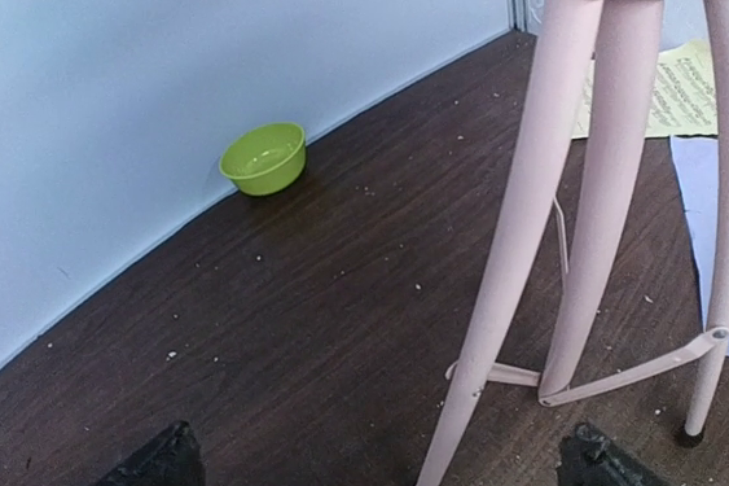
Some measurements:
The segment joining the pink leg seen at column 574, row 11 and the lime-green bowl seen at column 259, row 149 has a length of 52.1 cm.
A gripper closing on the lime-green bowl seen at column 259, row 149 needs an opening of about 10.5 cm.
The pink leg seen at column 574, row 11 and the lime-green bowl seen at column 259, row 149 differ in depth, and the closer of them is the pink leg.
